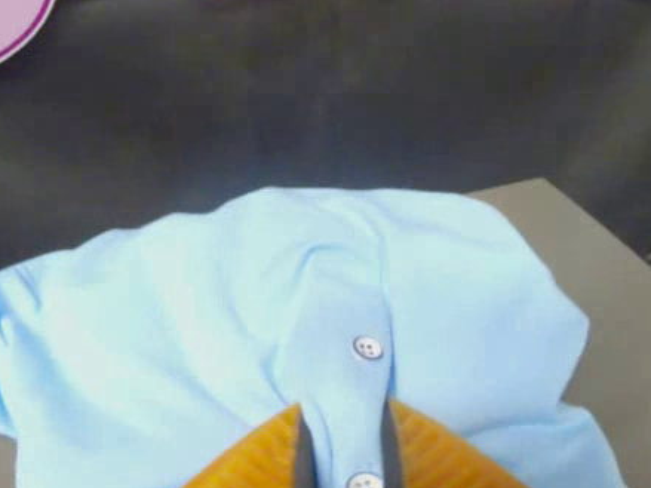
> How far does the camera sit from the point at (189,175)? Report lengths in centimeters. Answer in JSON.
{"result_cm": 41.0}
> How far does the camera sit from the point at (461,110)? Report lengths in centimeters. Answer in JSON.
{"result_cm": 42.9}
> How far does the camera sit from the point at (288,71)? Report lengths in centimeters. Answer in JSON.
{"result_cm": 36.3}
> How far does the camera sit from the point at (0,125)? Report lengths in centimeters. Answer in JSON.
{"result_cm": 32.9}
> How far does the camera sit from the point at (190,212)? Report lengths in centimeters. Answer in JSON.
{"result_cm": 43.6}
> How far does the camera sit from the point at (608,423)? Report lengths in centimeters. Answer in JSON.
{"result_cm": 13.8}
